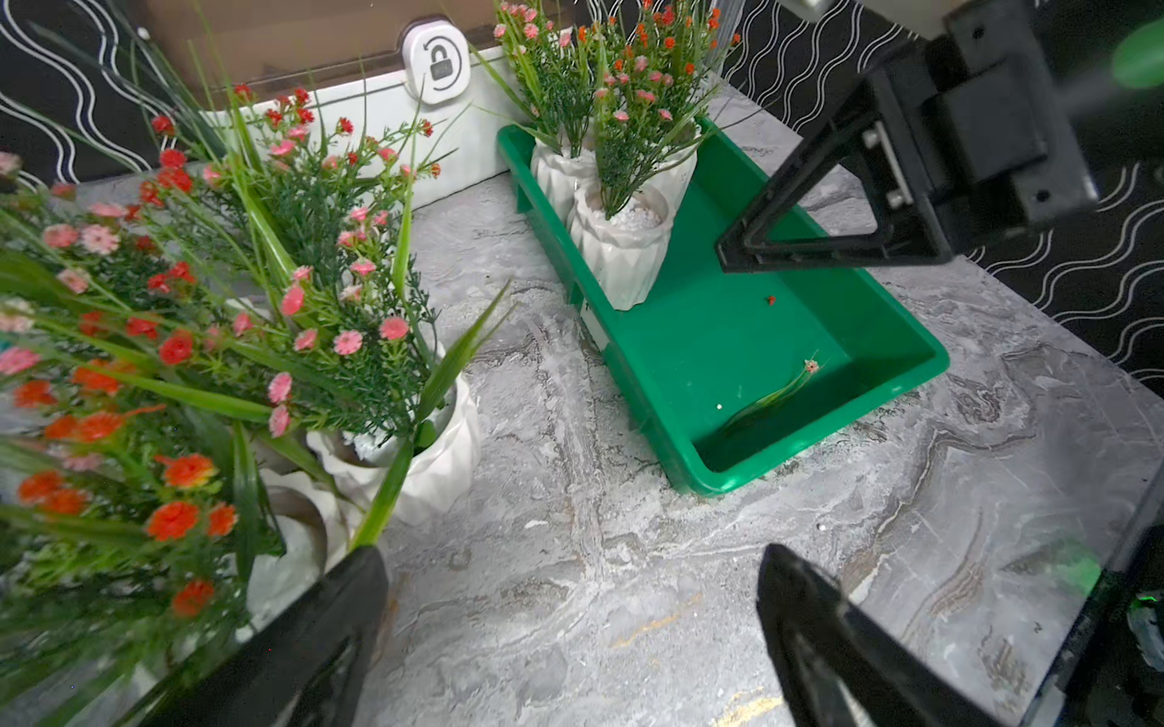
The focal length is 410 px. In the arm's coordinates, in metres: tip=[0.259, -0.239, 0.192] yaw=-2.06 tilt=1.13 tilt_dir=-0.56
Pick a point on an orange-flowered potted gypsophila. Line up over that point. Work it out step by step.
Orange-flowered potted gypsophila: pixel (135, 531)
Where the gripper would land: (532, 638)
Offset right in the picture ~ -0.122 m
Offset up in the picture ~ 0.013 m
Picture right, in the arm's axes = (cos(yaw), sin(yaw)) = (cos(-2.06), sin(-2.06)) = (-0.470, -0.883)
Picture up, in the arm's axes = (-sin(yaw), cos(yaw)) = (0.883, -0.470)
Move = offset right * picture right + offset up * picture up = -0.122 * (-0.470, -0.883) + 0.013 * (0.883, -0.470) = (0.069, 0.102) m
New position = tip + move = (0.259, -0.239) + (0.069, 0.102) = (0.328, -0.137) m
Distance to move = sqrt(0.069**2 + 0.102**2) = 0.123 m
Lined up before moving (within 0.02 m)? 0.123 >= 0.02, so no
